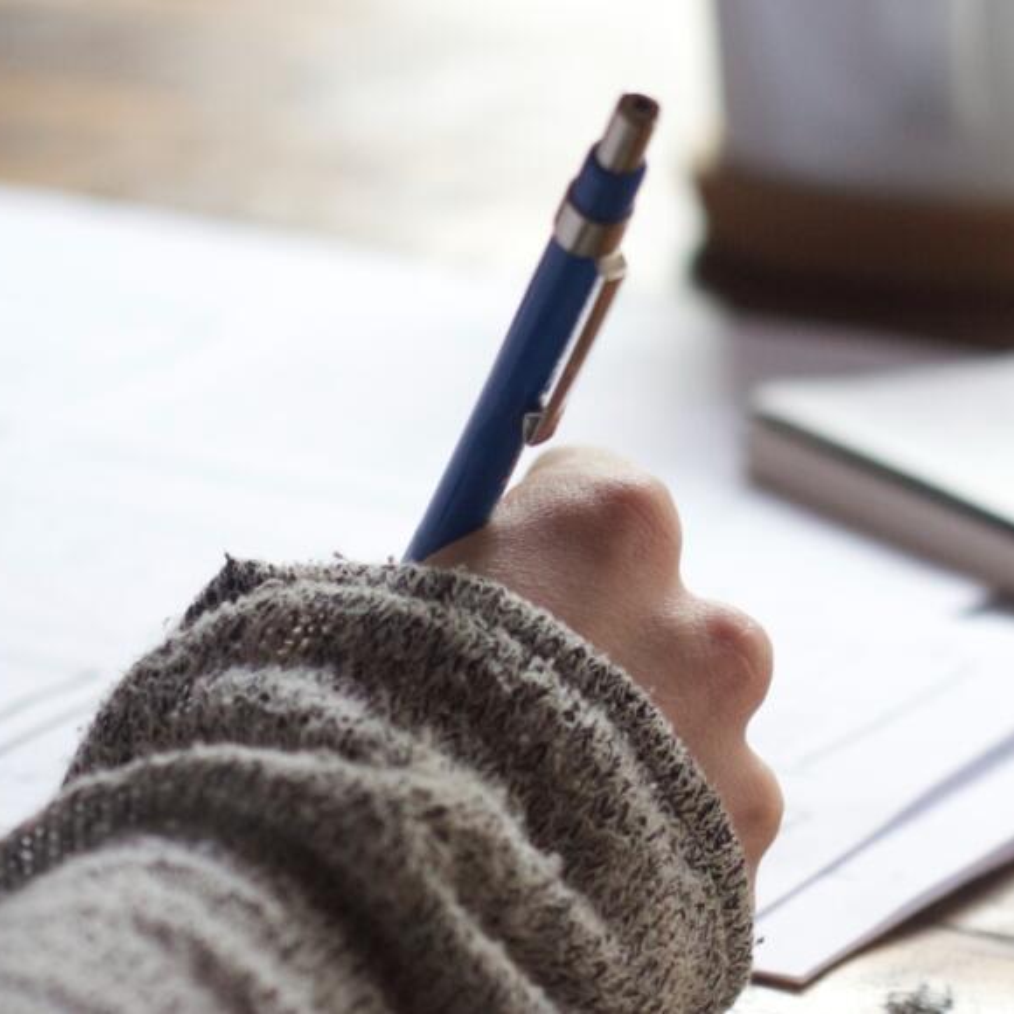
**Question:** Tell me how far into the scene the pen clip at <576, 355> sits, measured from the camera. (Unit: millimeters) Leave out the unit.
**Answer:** 646

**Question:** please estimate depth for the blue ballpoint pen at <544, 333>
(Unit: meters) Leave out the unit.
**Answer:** 0.64

